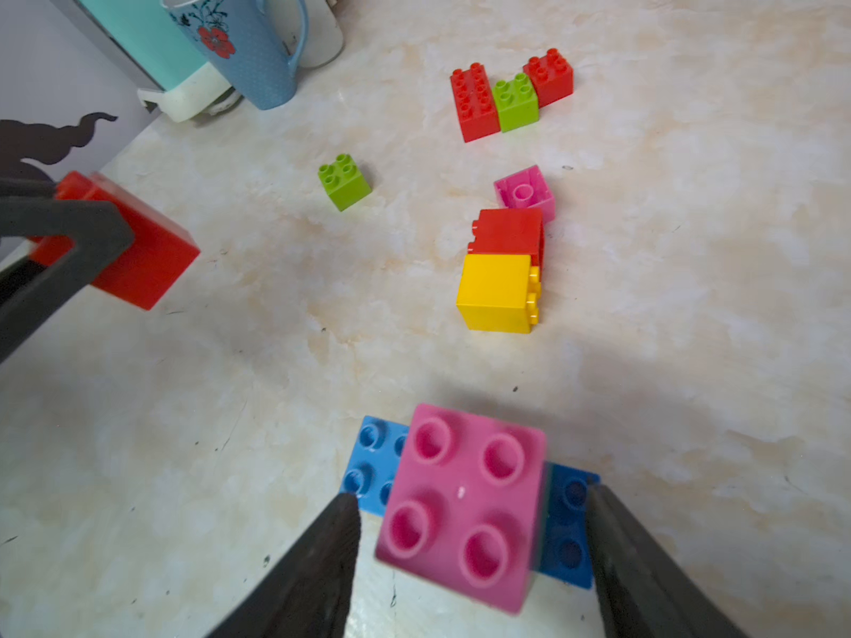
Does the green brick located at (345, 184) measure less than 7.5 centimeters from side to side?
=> yes
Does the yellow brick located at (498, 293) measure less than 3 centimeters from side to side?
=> no
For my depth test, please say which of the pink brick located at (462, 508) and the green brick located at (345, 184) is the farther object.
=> green brick
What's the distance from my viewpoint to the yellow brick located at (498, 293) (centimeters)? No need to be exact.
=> 20
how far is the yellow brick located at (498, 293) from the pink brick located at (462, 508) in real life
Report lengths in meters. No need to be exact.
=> 0.13
